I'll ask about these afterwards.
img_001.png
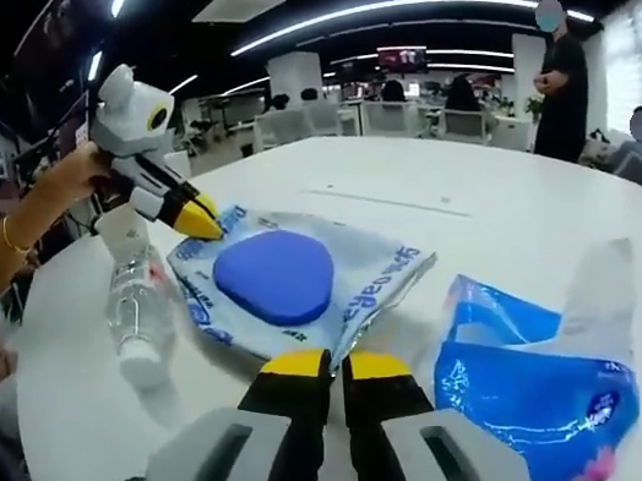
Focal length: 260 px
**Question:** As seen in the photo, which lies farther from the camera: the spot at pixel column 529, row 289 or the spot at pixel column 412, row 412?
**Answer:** The spot at pixel column 529, row 289, I'd say.

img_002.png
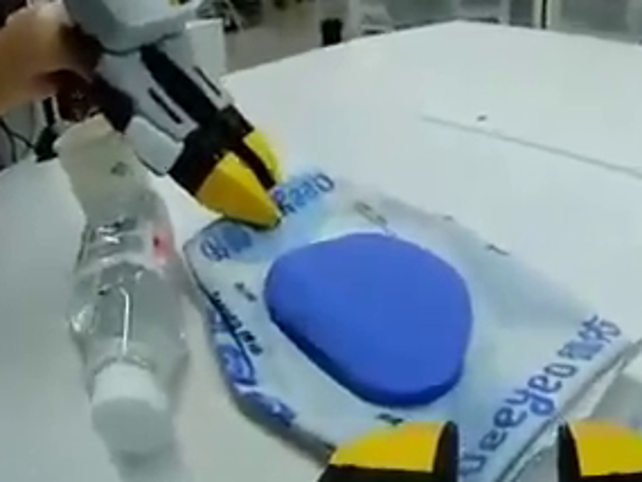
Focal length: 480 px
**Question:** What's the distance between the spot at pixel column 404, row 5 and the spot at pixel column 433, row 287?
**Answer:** About 1.876 m.

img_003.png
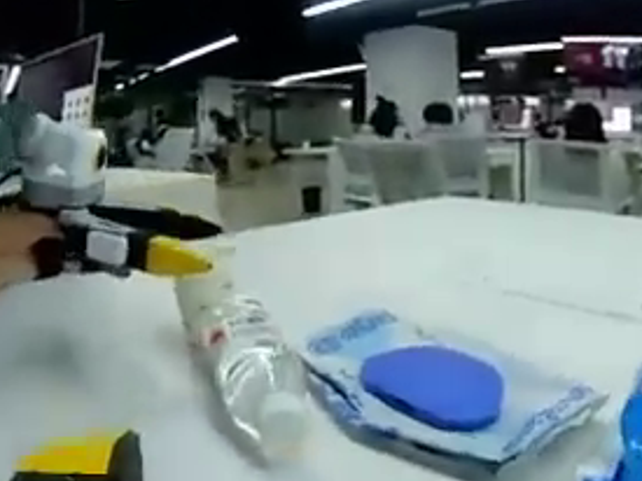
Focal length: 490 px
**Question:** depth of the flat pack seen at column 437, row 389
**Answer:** The camera is 0.317 m from the flat pack seen at column 437, row 389.

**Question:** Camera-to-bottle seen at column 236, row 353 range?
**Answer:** That's 0.310 m.

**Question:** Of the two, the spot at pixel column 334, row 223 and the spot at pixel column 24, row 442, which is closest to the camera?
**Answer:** The spot at pixel column 24, row 442 is closest.

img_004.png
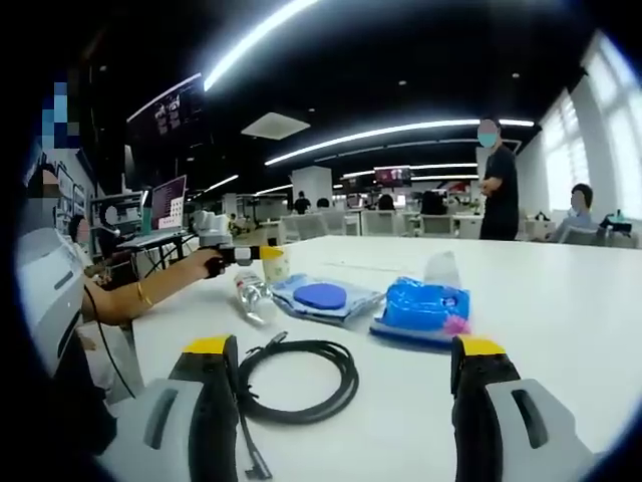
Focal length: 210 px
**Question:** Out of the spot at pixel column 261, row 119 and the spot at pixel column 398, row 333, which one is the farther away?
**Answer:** I'd go with the spot at pixel column 261, row 119.

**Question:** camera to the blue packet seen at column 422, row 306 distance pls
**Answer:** It's about 0.244 m away.

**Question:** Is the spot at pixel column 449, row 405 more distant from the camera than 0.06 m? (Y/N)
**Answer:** Y

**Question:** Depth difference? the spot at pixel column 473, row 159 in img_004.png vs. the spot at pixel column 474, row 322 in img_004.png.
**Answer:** Close to 4.208 m.

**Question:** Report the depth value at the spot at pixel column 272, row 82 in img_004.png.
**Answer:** 2.517 m, roughly.

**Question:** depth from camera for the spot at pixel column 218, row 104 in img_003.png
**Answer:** The camera is 5.388 m from the spot at pixel column 218, row 104 in img_003.png.

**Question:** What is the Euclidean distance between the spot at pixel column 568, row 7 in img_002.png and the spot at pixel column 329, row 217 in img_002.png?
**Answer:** 2.939 m

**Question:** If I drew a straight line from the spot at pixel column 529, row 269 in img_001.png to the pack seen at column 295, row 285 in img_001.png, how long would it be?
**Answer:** Estimated: 0.226 m.

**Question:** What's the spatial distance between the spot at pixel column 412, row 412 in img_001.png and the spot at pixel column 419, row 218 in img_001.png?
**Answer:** About 0.288 m, straight-line.

